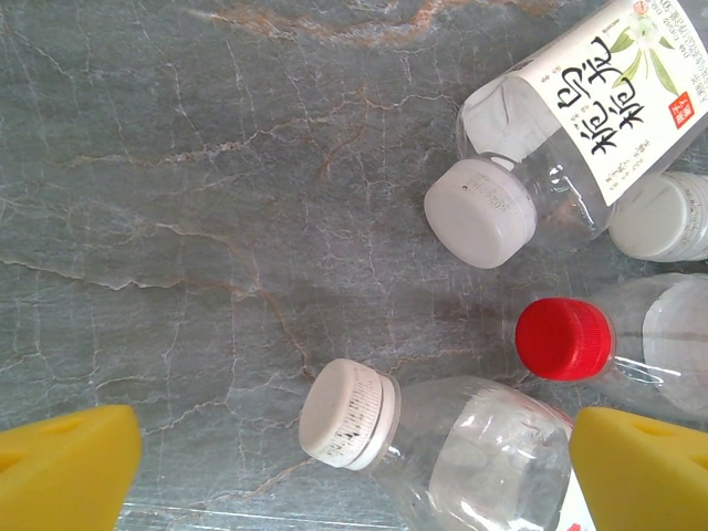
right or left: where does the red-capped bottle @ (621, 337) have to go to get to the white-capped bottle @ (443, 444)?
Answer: left
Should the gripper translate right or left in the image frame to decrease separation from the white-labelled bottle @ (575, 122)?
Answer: right
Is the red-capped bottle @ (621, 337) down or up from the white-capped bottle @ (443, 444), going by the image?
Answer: up
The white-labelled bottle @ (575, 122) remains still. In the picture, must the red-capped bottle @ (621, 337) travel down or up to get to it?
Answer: up
